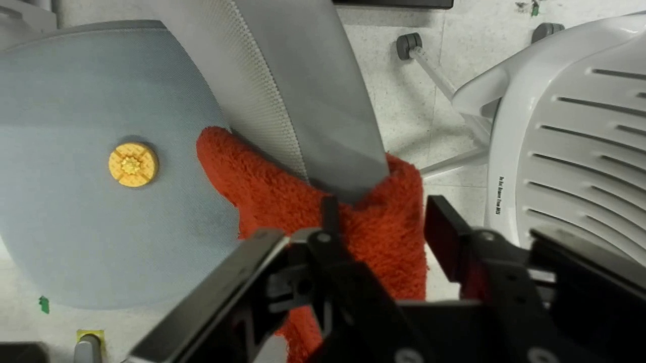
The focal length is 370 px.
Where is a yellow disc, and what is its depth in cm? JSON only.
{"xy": [133, 165], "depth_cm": 59.3}
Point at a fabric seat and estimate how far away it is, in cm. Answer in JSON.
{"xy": [100, 227], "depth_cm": 62.7}
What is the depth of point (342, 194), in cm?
19.7
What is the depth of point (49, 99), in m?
0.585
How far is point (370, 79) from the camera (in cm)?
102.4
